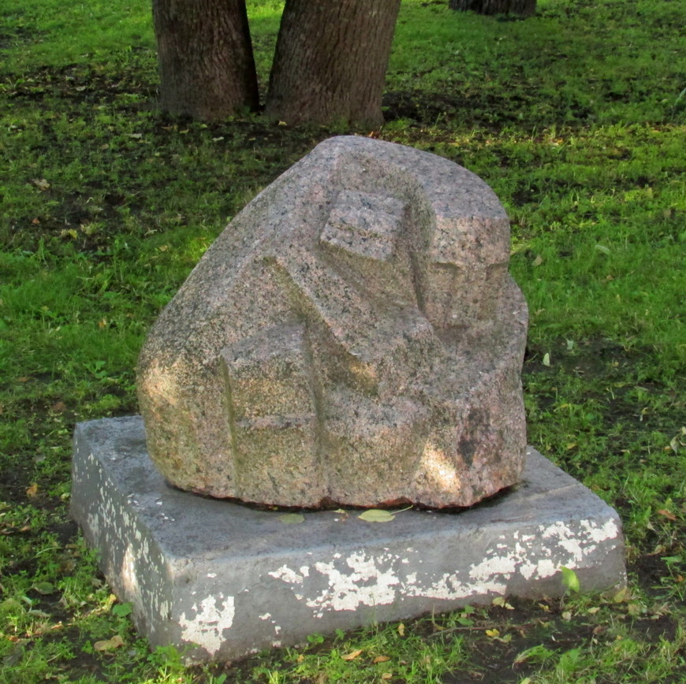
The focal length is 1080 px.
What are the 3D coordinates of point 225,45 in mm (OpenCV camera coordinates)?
(-986, -2501, 9102)

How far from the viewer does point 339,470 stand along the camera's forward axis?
3.69 meters

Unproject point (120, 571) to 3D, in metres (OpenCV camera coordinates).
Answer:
(-0.79, 0.81, 3.81)

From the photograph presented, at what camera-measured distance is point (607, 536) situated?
3795 millimetres

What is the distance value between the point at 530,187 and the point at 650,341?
103 inches

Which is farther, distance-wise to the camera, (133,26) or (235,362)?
(133,26)

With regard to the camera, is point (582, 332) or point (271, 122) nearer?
point (582, 332)

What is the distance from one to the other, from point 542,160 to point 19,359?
4.77m

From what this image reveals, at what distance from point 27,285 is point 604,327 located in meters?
3.45

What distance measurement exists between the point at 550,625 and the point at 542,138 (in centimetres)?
644

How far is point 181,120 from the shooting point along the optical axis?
941 centimetres

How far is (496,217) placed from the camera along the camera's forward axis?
12.0ft

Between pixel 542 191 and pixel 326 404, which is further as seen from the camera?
pixel 542 191

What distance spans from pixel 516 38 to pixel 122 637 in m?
10.9

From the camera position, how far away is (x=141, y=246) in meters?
7.21

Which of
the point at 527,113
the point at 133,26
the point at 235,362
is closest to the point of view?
the point at 235,362

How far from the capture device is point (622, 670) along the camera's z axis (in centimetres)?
347

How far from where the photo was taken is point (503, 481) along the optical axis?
3.82m

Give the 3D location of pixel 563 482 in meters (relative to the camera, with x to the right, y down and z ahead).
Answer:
(0.82, 0.52, 4.02)

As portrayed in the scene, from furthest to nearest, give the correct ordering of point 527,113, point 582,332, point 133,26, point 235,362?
point 133,26 → point 527,113 → point 582,332 → point 235,362

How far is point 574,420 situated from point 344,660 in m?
2.17

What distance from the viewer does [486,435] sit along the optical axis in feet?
12.2

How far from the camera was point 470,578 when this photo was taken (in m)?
3.70
